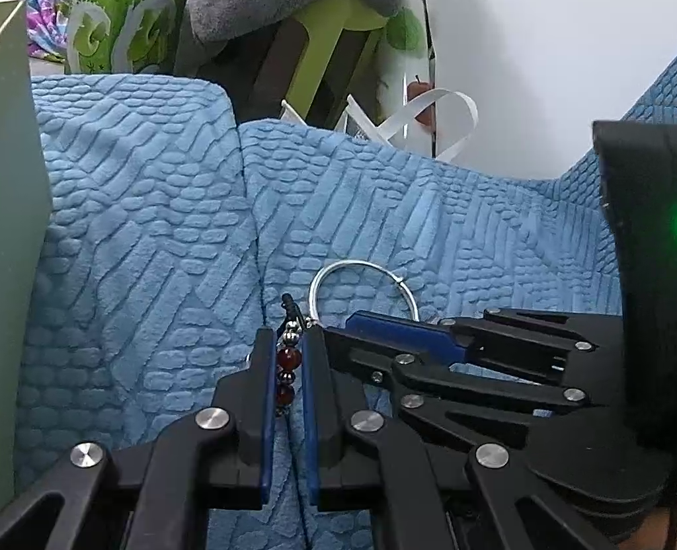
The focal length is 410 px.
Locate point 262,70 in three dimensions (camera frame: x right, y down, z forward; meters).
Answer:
(-0.119, -0.333, 0.596)

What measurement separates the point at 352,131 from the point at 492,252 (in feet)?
1.108

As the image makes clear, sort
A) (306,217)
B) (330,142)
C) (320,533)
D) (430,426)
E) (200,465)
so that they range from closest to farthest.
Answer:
1. (200,465)
2. (430,426)
3. (320,533)
4. (306,217)
5. (330,142)

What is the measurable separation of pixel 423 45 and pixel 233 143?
56.5 centimetres

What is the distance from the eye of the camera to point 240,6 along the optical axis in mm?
432

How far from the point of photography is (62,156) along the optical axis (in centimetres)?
17.5

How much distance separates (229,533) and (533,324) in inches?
5.80

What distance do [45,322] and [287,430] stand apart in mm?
109

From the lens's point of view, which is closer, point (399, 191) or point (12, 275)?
point (12, 275)

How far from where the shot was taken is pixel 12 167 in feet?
0.315

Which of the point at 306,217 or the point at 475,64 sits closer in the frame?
the point at 306,217

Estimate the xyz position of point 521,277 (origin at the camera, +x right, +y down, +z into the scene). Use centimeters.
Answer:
(14.7, 0.4, 30.3)

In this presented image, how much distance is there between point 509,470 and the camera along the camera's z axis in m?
0.066

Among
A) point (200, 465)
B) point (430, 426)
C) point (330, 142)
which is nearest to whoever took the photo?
point (200, 465)

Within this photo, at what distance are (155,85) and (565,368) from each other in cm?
27.9

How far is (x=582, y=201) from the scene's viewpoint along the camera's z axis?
381 millimetres

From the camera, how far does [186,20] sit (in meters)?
0.504

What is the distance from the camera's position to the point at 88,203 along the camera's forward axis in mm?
165

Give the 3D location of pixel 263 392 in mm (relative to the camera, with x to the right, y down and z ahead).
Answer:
(-17, 27, 90)

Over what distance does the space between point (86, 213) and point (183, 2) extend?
1.896ft

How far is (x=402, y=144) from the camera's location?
0.616 metres

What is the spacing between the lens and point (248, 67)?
651 mm

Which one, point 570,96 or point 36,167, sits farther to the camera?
point 570,96
